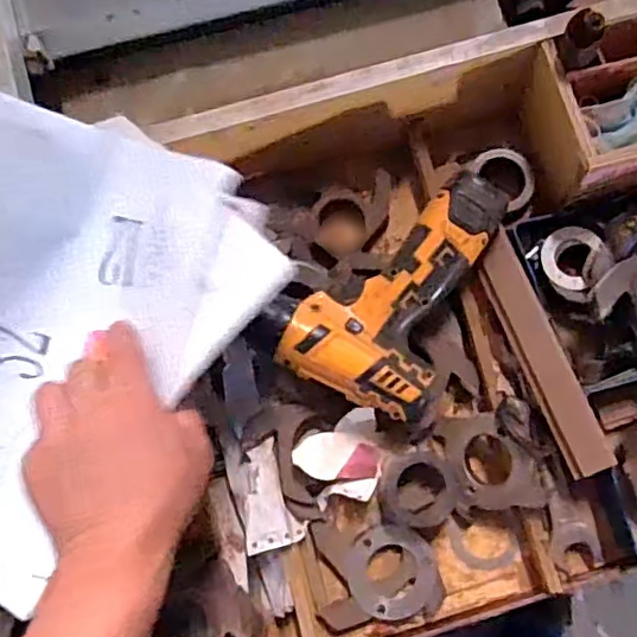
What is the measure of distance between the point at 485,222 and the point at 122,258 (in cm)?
26.0

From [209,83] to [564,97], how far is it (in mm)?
292

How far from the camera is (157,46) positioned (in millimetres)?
585

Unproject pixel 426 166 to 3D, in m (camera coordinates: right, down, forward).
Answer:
(0.095, -0.131, 0.574)

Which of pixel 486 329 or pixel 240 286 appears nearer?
pixel 240 286

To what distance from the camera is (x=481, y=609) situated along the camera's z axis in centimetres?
53.0

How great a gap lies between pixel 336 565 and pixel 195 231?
0.281 meters

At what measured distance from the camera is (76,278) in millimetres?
483

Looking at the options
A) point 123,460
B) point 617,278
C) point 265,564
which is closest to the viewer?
point 123,460

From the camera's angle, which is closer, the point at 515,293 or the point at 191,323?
the point at 191,323

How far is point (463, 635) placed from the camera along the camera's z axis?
1074 mm

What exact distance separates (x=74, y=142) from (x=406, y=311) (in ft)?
0.829

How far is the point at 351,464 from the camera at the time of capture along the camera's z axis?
0.535 metres

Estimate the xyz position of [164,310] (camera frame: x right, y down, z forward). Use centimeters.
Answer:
(-9.9, -0.6, 46.4)

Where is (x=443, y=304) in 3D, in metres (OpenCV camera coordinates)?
(0.106, -0.012, 0.557)

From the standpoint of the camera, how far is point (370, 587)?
530mm

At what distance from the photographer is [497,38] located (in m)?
0.512

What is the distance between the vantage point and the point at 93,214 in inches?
18.79

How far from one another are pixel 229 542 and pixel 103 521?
0.192 m

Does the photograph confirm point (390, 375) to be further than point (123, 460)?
Yes

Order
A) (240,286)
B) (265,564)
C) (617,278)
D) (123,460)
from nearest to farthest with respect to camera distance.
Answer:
1. (123,460)
2. (240,286)
3. (617,278)
4. (265,564)

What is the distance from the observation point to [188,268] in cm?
44.6

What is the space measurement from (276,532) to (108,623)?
7.12 inches
